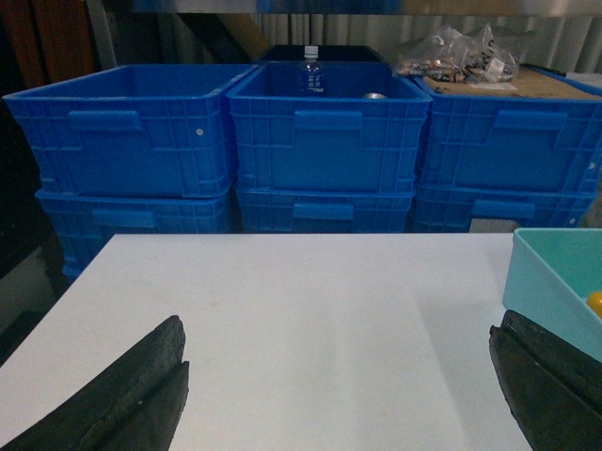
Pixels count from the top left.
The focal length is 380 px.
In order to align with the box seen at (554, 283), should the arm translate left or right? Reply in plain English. From what I can see, right.
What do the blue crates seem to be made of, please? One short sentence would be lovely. The blue crates seem to be made of plastic.
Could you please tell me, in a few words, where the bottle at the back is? In the middle blue crate
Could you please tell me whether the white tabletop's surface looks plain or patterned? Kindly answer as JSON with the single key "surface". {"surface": "plain"}
